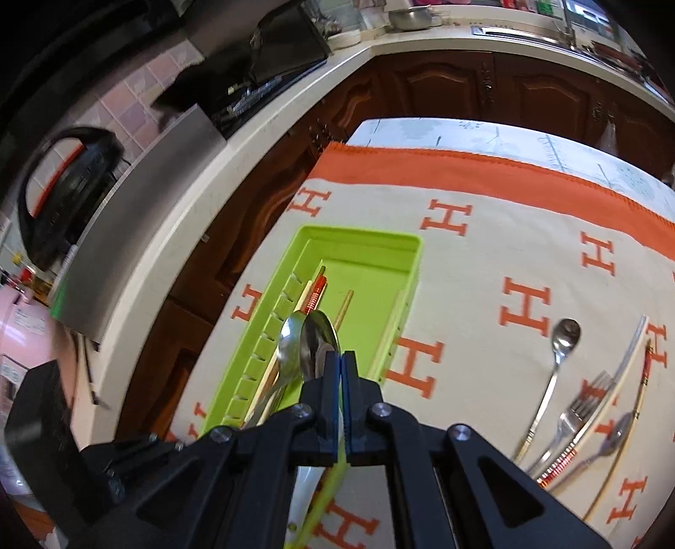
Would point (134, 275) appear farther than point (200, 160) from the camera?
No

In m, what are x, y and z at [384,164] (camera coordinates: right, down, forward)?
(0.061, -0.169, 0.313)

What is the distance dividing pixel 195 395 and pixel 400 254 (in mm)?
263

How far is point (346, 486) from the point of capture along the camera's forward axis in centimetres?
15.8

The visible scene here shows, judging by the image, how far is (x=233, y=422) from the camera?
199 mm

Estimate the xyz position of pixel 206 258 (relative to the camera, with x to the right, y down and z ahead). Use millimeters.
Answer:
(-183, -44, 324)

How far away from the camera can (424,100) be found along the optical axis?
613 millimetres

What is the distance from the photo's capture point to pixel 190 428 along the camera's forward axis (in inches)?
8.88

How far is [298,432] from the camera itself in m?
0.07

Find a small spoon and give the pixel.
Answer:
[562, 337]

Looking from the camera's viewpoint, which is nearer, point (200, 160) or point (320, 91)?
point (200, 160)

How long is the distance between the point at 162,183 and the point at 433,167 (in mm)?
359

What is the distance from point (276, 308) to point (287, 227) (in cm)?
12.6

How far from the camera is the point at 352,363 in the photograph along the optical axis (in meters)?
0.11

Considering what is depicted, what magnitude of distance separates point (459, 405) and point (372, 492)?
0.308 feet

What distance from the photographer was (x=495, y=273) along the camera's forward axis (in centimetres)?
19.7

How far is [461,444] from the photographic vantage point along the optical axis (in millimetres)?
59

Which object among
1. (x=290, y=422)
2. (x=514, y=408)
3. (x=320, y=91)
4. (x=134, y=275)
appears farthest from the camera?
(x=320, y=91)
